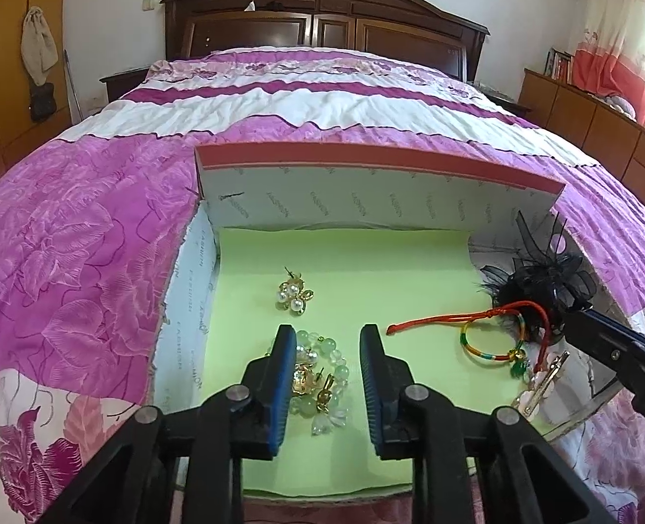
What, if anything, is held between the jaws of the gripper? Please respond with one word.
Nothing

From this vantage point, how far off is the box located at x=380, y=167? Measure in centimeters. Round it.
17

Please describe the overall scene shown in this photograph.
The photograph shows a bedroom in which an open box lined with light green paper rests on a bed with a purple and white floral cover. Several pieces of jewelry and a black feathery ornament lie inside the box, and the two jaws of a gripper extend over it from the lower edge of the image. A dark wooden headboard and wooden furniture are visible in the background.

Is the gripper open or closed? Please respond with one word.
Open

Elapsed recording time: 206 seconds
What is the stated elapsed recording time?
206 seconds

How far does the camera sit from pixel x=570, y=304? Measure in centimeters. Round it.
16

Estimate how far from the lens pixel x=152, y=290 is. Measure in centimeters. Round it.
18

